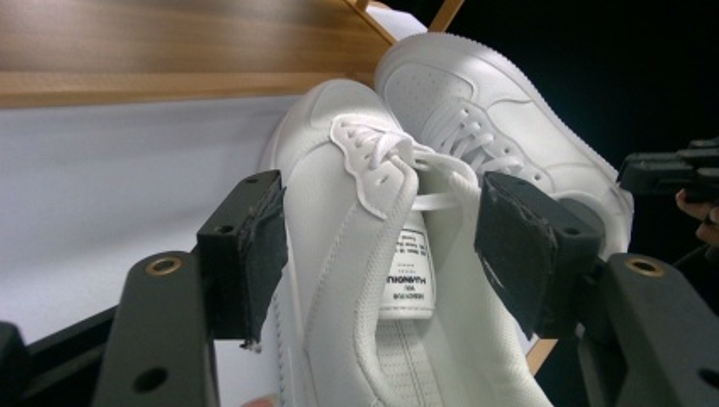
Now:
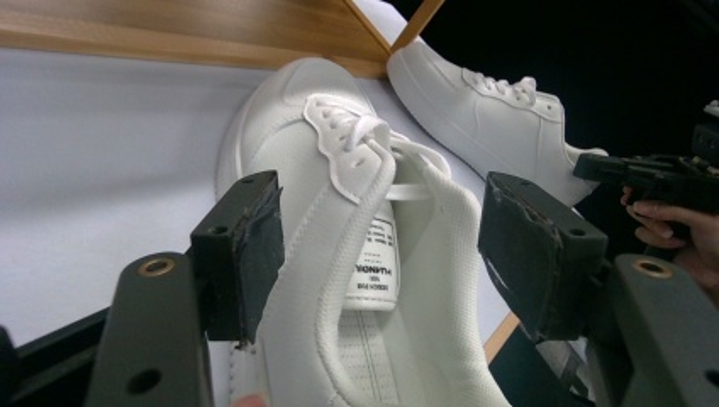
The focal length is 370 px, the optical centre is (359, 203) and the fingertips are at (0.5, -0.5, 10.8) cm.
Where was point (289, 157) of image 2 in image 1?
[319, 178]
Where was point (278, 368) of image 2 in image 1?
[323, 379]
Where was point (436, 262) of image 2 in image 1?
[469, 268]
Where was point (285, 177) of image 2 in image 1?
[316, 197]
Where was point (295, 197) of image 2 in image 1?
[328, 216]
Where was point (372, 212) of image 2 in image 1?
[398, 226]
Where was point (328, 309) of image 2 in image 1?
[364, 321]
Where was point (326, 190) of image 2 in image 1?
[355, 208]
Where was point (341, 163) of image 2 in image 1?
[367, 181]
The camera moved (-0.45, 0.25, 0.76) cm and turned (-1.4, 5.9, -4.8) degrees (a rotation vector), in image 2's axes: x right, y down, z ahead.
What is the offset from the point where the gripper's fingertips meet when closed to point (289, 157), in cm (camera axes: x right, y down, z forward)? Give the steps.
Match in image 1: (319, 178)
Lens distortion: small
Corrected for the turn = (319, 178) rotated by (1.4, -5.9, 4.8) degrees = (282, 163)
Disparity in x = 282 - 289 = -7 px, too small to triangulate
Depth ≈ 18.2 cm
Right of the camera = (x - centre x) · depth / focal length = (289 - 359) · 18.2 / 370 = -3.4 cm
Down from the camera = (y - centre y) · depth / focal length = (157 - 203) · 18.2 / 370 = -2.3 cm
Offset = (right, down, depth) - fingertips = (-3.4, -2.3, 18.2) - (0.5, -0.5, 10.8) = (-3.9, -1.8, 7.4) cm
Would the fingertips close on that exact spot? no
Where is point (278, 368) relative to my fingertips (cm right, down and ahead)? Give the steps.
Match in image 1: (323, 379)
Lens distortion: small
Corrected for the turn = (323, 379) rotated by (1.4, -5.9, 4.8) degrees = (270, 366)
Disparity in x = 270 - 278 = -8 px, too small to triangulate
Depth ≈ 12.6 cm
Right of the camera = (x - centre x) · depth / focal length = (278 - 359) · 12.6 / 370 = -2.8 cm
Down from the camera = (y - centre y) · depth / focal length = (368 - 203) · 12.6 / 370 = 5.6 cm
Offset = (right, down, depth) - fingertips = (-2.8, 5.6, 12.6) - (0.5, -0.5, 10.8) = (-3.3, 6.1, 1.8) cm
Would the fingertips close on that exact spot? no
